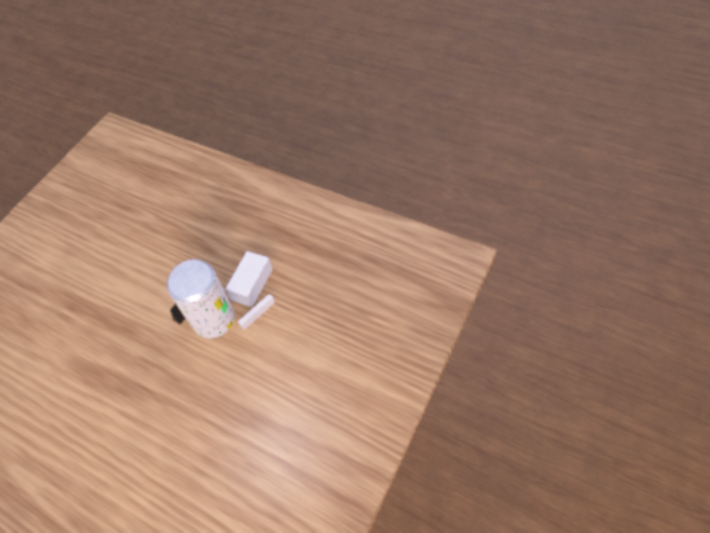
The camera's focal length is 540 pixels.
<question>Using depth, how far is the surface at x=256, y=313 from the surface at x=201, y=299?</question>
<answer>0.12 metres</answer>
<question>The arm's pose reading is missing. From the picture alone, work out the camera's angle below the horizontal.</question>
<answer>58°</answer>
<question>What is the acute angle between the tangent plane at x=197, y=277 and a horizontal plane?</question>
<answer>0°</answer>
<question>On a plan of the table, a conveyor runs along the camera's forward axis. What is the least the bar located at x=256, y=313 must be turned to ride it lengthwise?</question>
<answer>47°</answer>
